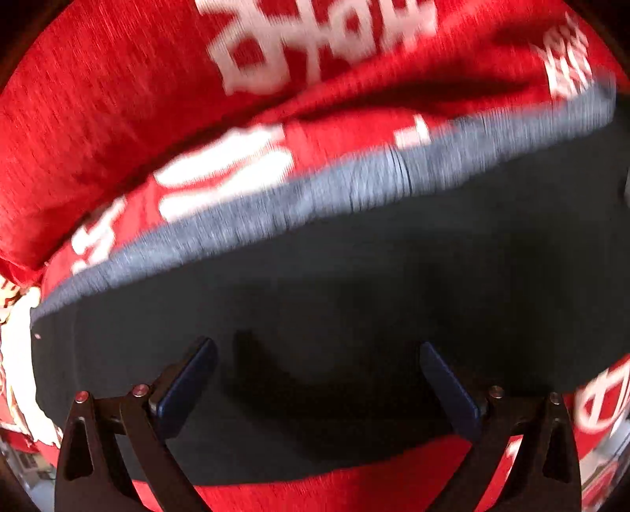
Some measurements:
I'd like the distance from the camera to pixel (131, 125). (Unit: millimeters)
156

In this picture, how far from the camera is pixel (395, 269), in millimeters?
136

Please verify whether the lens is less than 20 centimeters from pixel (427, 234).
yes

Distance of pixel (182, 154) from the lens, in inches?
8.1

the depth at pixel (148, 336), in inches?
5.7

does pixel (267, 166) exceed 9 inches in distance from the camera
no

